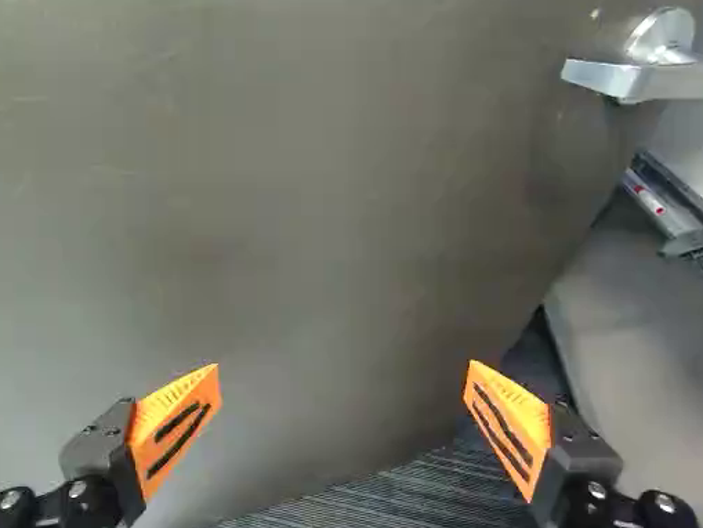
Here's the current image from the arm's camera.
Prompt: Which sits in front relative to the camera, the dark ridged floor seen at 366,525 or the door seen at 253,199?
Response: The door.

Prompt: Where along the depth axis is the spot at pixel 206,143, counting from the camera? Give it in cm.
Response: Around 26 cm.

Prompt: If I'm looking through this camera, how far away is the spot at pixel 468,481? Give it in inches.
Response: Around 36 in.

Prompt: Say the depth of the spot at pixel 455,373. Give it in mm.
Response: Around 662 mm.

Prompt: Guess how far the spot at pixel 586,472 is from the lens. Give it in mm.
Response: Around 108 mm.

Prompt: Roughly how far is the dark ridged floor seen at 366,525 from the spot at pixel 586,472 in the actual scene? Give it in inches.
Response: Around 37 in.

